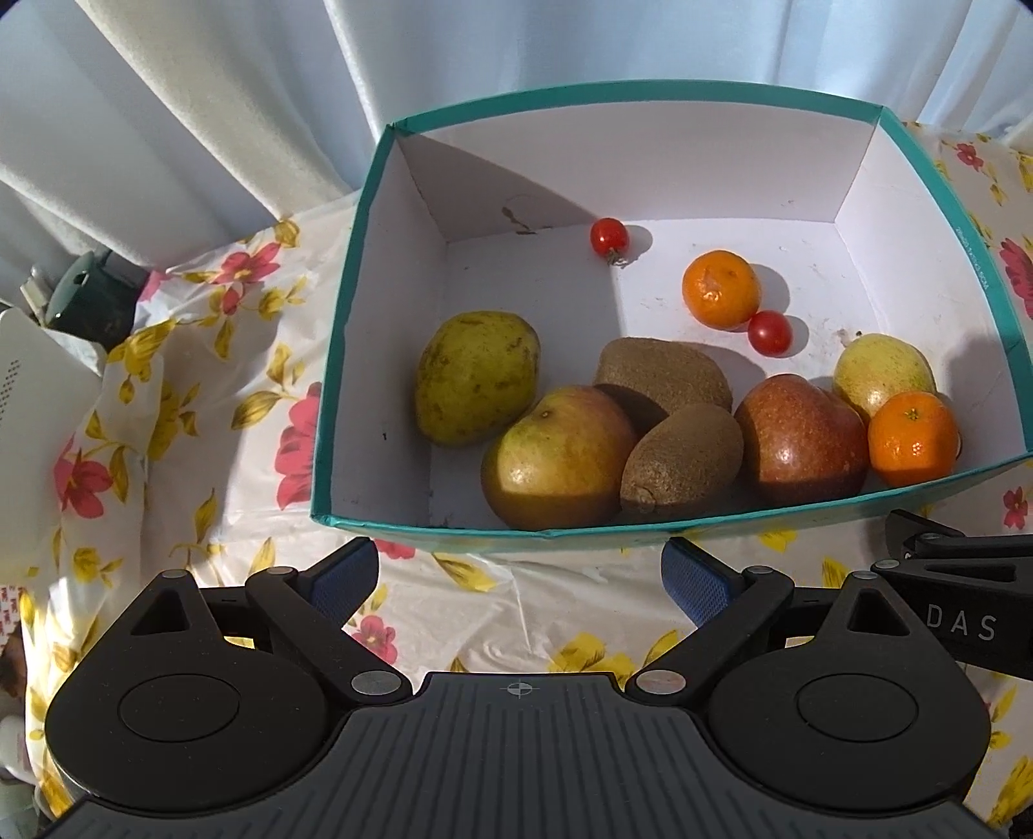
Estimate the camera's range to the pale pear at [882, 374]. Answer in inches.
7.1
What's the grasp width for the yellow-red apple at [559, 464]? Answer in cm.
6.7
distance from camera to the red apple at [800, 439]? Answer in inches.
6.8
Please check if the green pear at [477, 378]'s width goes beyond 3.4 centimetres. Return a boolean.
true
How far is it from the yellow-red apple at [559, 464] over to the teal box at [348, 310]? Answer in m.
0.104
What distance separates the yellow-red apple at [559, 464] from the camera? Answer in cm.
18.3
